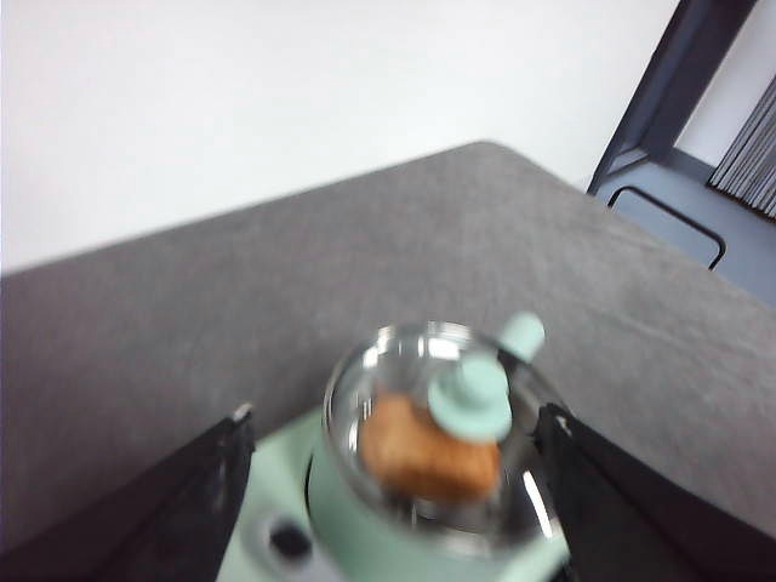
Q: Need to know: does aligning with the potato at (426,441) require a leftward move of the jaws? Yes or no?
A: No
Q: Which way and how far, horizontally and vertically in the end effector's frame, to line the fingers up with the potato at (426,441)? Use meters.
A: Right 0.016 m, down 0.123 m
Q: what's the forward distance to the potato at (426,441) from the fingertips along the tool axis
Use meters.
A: 0.165 m
